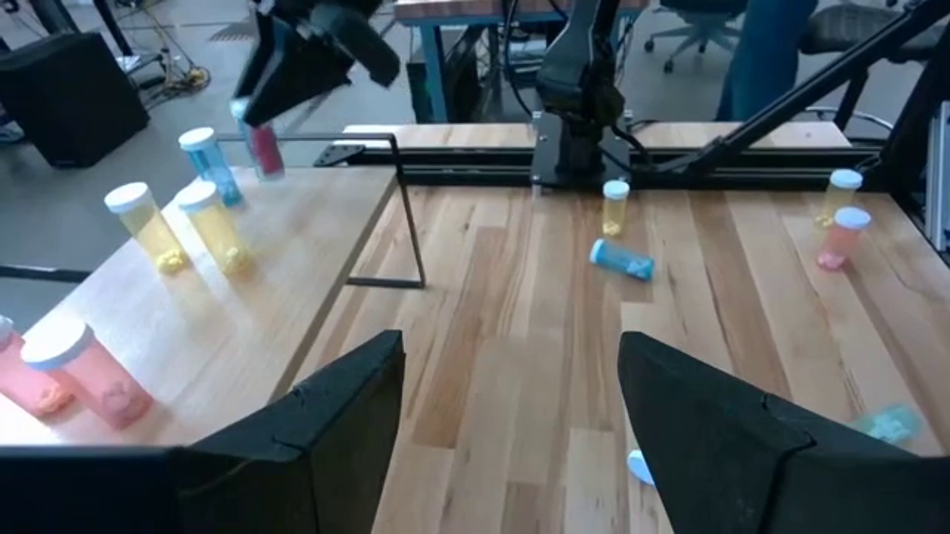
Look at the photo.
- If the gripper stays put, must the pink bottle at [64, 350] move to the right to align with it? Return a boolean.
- True
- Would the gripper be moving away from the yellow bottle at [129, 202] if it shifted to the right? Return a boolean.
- True
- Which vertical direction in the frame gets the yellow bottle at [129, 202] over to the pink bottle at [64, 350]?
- Down.
